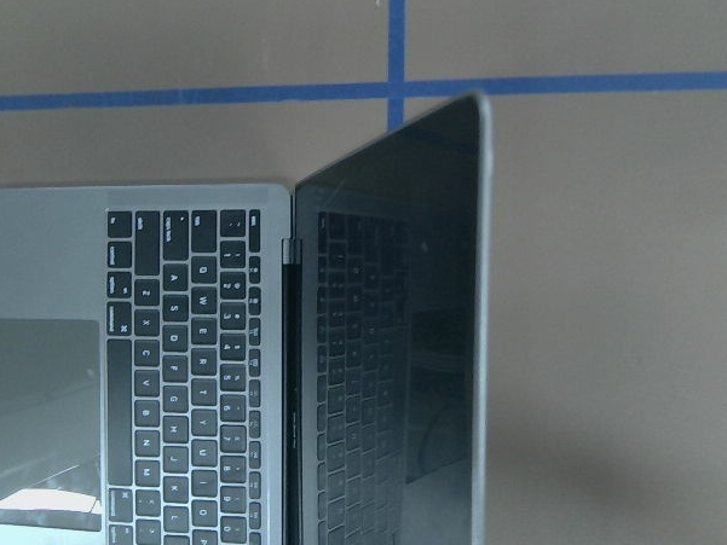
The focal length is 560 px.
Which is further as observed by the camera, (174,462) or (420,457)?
(174,462)

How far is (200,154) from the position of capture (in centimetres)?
35.8

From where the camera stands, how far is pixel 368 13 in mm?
344

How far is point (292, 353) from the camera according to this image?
0.345 m

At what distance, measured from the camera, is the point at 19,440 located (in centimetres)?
36.4

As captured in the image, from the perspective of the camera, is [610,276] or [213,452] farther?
[213,452]

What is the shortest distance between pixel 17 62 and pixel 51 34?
3.0 centimetres

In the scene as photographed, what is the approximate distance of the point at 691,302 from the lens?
12.74 inches

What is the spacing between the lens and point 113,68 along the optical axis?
364 millimetres

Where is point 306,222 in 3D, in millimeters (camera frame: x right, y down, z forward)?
(-33, -29, 328)

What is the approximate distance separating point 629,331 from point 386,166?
0.200 meters

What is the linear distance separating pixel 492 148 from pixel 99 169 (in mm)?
252

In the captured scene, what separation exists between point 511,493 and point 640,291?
0.142 metres

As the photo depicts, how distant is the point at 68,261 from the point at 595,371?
0.335 m

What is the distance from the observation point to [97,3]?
364 millimetres

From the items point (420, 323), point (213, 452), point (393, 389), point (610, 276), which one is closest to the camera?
point (420, 323)

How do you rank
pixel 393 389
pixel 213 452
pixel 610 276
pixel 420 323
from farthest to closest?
1. pixel 213 452
2. pixel 610 276
3. pixel 393 389
4. pixel 420 323

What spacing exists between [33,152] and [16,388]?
0.157 meters

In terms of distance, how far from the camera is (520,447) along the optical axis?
1.104 feet

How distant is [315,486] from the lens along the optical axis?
337 mm

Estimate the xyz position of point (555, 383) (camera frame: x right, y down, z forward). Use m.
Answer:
(0.114, 0.066, 0.334)

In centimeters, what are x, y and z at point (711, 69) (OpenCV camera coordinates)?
(19.8, -11.5, 32.1)
